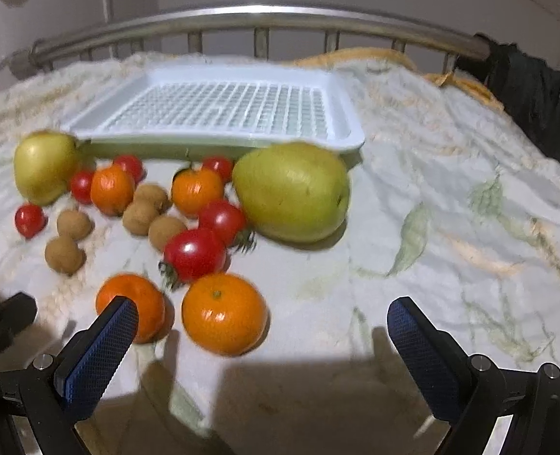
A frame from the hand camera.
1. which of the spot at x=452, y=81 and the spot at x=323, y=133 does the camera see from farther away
The spot at x=452, y=81.
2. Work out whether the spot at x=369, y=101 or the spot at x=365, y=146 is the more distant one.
The spot at x=369, y=101.
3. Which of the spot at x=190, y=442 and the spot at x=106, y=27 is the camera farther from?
The spot at x=106, y=27.
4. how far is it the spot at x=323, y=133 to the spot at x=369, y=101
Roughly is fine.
About 0.14 m.
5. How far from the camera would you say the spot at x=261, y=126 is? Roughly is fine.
About 0.30 m.
